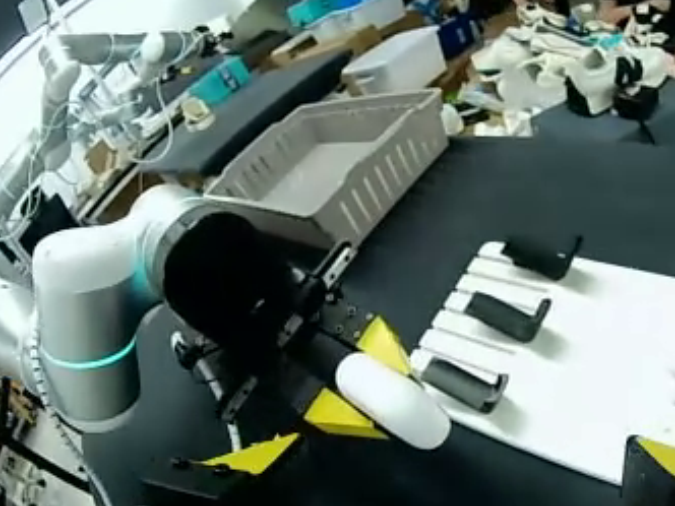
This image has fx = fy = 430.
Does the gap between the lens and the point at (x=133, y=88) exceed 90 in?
No.
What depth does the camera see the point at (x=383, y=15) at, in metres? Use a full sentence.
In this image, the depth of the point at (x=383, y=15) is roughly 2.40 m.
